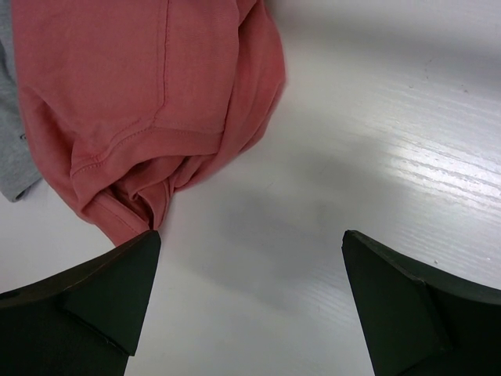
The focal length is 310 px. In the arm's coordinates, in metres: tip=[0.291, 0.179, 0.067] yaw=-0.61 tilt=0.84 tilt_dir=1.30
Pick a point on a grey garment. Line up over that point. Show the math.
Grey garment: pixel (19, 174)
Where the gripper would land: (291, 213)
Offset right in the picture ~ -0.267 m
Offset up in the picture ~ 0.029 m
Picture right, in the arm's axes = (cos(yaw), sin(yaw)) = (cos(-0.61), sin(-0.61)) = (0.820, -0.573)
Picture up, in the arm's axes = (-sin(yaw), cos(yaw)) = (0.573, 0.820)
Move = offset right * picture right + offset up * picture up = -0.267 * (0.820, -0.573) + 0.029 * (0.573, 0.820) = (-0.202, 0.177) m
Target = tip + move = (0.291, 0.179) + (-0.202, 0.177) = (0.089, 0.356) m
Length of the move = sqrt((-0.202)**2 + 0.177**2) = 0.269 m
Lined up before moving (within 0.02 m)? 0.269 >= 0.02, so no
